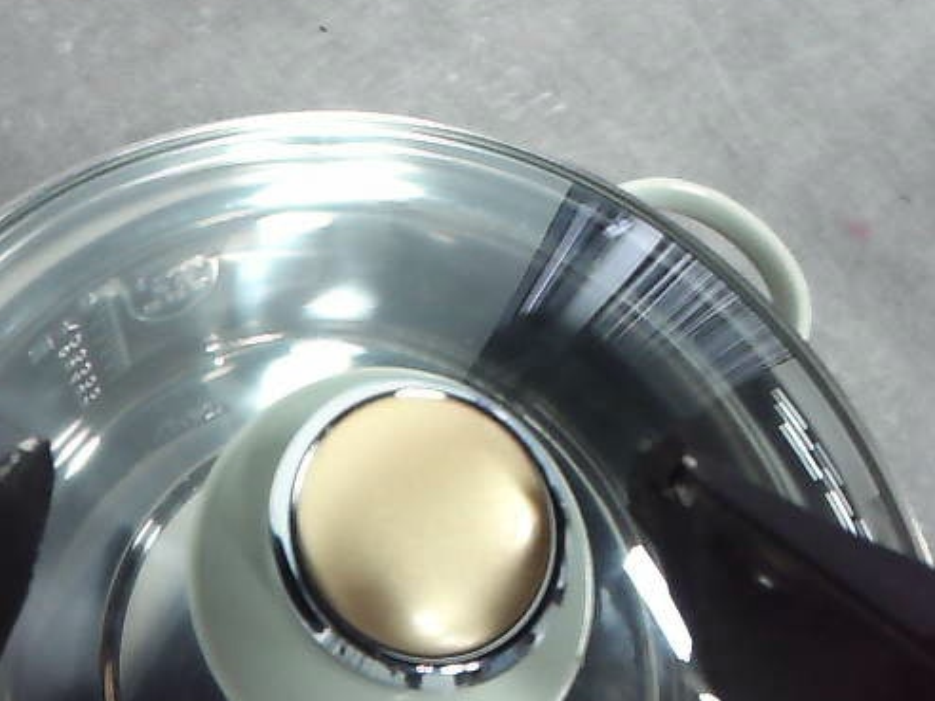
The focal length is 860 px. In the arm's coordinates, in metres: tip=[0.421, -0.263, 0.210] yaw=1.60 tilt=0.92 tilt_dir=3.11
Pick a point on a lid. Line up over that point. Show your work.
Lid: pixel (287, 291)
Going straight down, the gripper lands at: (346, 465)
Offset right in the picture ≈ -0.011 m
Offset up in the picture ≈ 0.081 m
Picture right, in the arm's axes = (cos(yaw), sin(yaw)) = (cos(1.60), sin(1.60)) = (-0.029, 1.000)
Picture up, in the arm's axes = (-sin(yaw), cos(yaw)) = (-1.000, -0.029)
Move = offset right * picture right + offset up * picture up = -0.011 * (-0.029, 1.000) + 0.081 * (-1.000, -0.029) = (-0.081, -0.013) m
Target = tip + move = (0.421, -0.263) + (-0.081, -0.013) = (0.340, -0.276) m
Length of the move = sqrt((-0.081)^2 + (-0.013)^2) = 0.082 m
Lined up before moving (within 0.02 m)? 0.082 >= 0.02, so no
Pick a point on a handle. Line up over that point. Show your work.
Handle: pixel (681, 196)
Going straight down, the gripper lands at: (346, 465)
Offset right in the picture ≈ 0.106 m
Offset up in the picture ≈ 0.115 m
Picture right, in the arm's axes = (cos(yaw), sin(yaw)) = (cos(1.60), sin(1.60)) = (-0.029, 1.000)
Picture up, in the arm's axes = (-sin(yaw), cos(yaw)) = (-1.000, -0.029)
Move = offset right * picture right + offset up * picture up = 0.106 * (-0.029, 1.000) + 0.115 * (-1.000, -0.029) = (-0.118, 0.103) m
Target = tip + move = (0.421, -0.263) + (-0.118, 0.103) = (0.303, -0.160) m
Length of the move = sqrt((-0.118)^2 + 0.103^2) = 0.157 m
Lined up before moving (within 0.02 m)? 0.157 >= 0.02, so no
